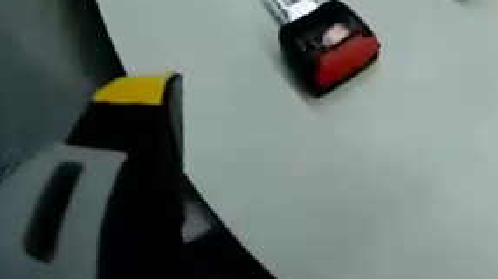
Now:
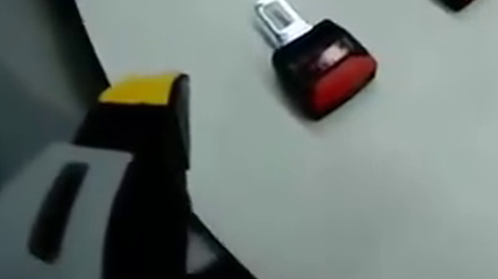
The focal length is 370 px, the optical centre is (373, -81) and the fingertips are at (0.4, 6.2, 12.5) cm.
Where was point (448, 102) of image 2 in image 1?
[449, 87]
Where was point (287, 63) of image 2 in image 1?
[293, 40]
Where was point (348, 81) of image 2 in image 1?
[352, 60]
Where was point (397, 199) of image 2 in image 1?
[394, 182]
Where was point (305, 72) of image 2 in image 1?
[310, 50]
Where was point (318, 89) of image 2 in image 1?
[322, 67]
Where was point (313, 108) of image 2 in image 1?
[316, 86]
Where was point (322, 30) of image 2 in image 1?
[328, 9]
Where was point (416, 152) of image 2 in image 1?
[415, 136]
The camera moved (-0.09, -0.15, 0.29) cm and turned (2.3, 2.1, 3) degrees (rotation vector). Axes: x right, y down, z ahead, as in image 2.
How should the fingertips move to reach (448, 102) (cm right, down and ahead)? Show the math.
Same point in image 1: (449, 87)
Lens distortion: too large to triangulate
Depth ≈ 20.8 cm
Right of the camera ≈ 4.7 cm
Down from the camera ≈ 11.4 cm
From the fingertips = (right, down, depth) - fingertips = (4.7, 11.4, 20.8) - (0.4, 6.2, 12.5) = (4.3, 5.2, 8.3) cm
Between the fingers? no
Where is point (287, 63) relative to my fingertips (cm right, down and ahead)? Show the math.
Same point in image 1: (293, 40)
Lens distortion: too large to triangulate
Depth ≈ 19.5 cm
Right of the camera ≈ -4.9 cm
Down from the camera ≈ 8.2 cm
From the fingertips = (right, down, depth) - fingertips = (-4.9, 8.2, 19.5) - (0.4, 6.2, 12.5) = (-5.3, 2.0, 7.0) cm
Between the fingers? no
